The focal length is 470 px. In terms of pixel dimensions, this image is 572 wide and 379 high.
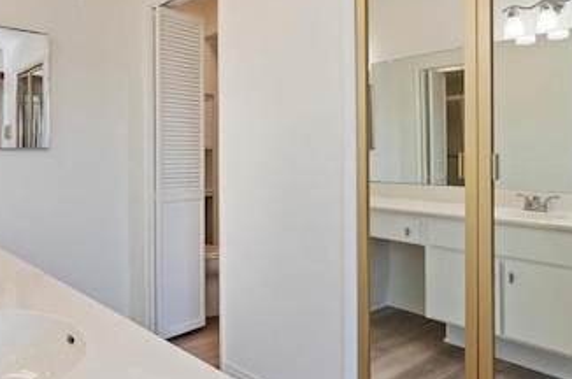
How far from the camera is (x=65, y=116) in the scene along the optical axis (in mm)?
2836

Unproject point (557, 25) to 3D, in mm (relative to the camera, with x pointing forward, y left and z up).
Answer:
(1480, -865, 529)

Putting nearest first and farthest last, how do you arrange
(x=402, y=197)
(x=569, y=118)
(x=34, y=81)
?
(x=569, y=118) < (x=402, y=197) < (x=34, y=81)

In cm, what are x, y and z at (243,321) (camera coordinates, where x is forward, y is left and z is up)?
(241, 22, -65)

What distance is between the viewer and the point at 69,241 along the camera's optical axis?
2.91 m

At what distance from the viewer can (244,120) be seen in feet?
7.61

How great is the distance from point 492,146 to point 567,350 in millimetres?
721

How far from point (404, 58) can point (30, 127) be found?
2.12 m

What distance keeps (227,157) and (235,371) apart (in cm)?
109

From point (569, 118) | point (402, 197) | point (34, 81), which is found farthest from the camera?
point (34, 81)

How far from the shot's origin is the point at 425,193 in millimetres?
1777

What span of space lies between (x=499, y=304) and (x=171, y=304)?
2.16 m

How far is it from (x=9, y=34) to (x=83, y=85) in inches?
19.0

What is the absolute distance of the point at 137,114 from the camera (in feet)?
9.93

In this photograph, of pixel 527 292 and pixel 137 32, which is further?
pixel 137 32

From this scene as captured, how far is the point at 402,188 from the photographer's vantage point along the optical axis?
1830 mm

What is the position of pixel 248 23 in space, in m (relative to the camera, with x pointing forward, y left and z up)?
(2.23, 0.18, 0.81)

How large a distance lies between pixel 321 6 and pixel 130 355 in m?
1.53

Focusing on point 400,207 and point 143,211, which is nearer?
point 400,207

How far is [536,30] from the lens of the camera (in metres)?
1.49

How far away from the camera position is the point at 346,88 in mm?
1822

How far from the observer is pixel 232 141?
241cm
